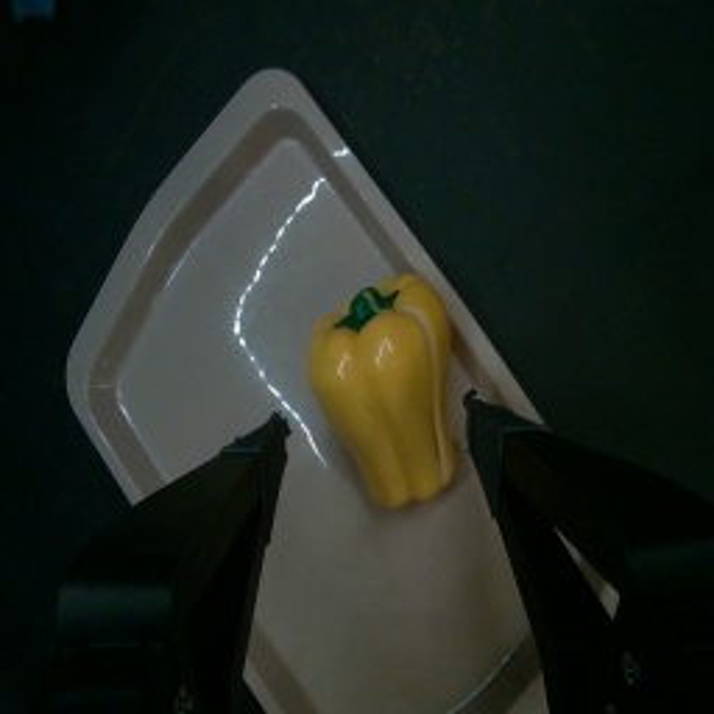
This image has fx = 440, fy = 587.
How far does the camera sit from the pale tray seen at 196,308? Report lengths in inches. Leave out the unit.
7.7
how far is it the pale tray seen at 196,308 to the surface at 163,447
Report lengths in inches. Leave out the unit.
2.0
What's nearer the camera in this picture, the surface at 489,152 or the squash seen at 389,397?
squash seen at 389,397
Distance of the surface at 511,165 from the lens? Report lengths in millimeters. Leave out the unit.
172
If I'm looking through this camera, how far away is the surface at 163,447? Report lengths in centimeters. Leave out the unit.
20.2
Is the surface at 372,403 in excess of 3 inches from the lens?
Yes
